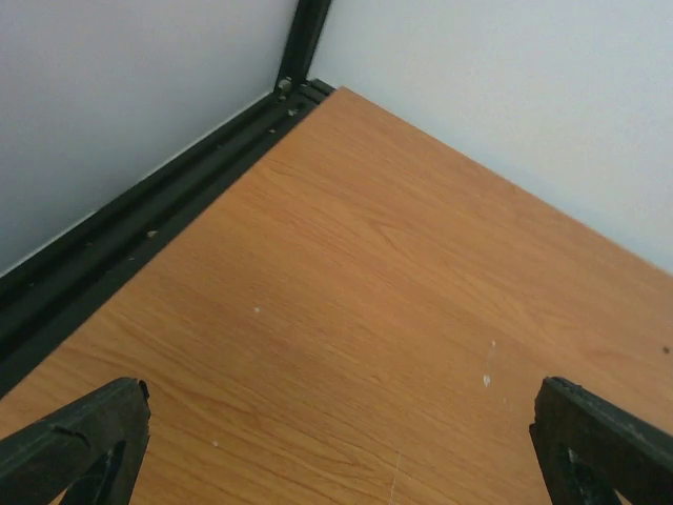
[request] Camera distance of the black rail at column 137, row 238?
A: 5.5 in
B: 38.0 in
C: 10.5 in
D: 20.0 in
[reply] C
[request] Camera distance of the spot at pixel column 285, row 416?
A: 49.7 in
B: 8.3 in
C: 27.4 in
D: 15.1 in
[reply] B
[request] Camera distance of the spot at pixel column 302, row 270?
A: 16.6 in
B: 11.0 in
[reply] B
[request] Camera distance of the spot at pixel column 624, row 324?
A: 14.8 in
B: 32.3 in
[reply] A
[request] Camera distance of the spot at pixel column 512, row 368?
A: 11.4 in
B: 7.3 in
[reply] A
